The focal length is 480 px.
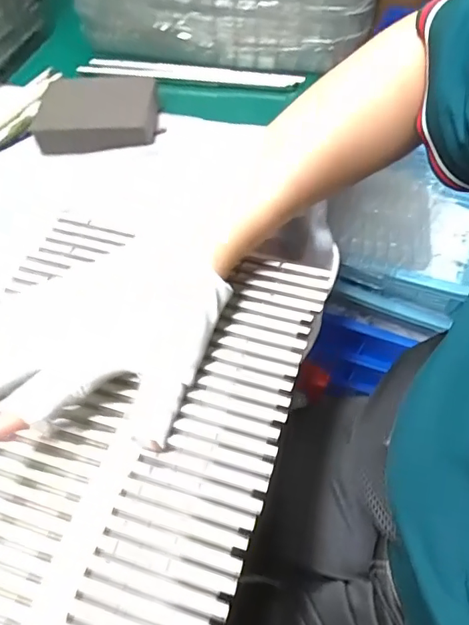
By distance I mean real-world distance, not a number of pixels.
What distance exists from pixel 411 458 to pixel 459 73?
195 mm

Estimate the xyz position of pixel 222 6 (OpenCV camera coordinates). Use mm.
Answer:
(-10, -268, 422)

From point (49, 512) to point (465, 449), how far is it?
8.27 inches

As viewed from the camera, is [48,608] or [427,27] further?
[427,27]

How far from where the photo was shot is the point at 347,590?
424 millimetres

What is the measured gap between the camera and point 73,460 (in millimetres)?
271

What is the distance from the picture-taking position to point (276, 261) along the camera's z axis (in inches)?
13.55

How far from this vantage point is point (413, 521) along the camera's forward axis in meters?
0.226

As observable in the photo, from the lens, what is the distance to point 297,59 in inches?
17.85

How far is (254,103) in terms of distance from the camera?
466 mm

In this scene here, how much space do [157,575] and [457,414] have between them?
0.542 ft

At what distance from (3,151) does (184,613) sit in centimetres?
37.4

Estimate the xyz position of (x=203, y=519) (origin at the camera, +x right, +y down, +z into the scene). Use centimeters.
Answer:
(-1.6, 10.8, 25.3)

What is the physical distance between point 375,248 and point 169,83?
0.365 m

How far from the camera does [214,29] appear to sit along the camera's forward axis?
1.458 ft

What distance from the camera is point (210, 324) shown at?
28.9cm

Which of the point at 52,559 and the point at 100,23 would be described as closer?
the point at 52,559

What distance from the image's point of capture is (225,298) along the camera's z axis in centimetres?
29.1

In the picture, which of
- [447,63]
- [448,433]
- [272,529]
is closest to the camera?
[448,433]

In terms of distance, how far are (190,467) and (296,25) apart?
0.386m

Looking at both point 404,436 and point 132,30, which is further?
point 132,30

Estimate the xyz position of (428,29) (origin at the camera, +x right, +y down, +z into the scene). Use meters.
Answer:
(0.107, -0.156, 0.266)

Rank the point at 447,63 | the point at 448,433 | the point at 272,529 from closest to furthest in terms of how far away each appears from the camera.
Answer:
the point at 448,433 → the point at 447,63 → the point at 272,529
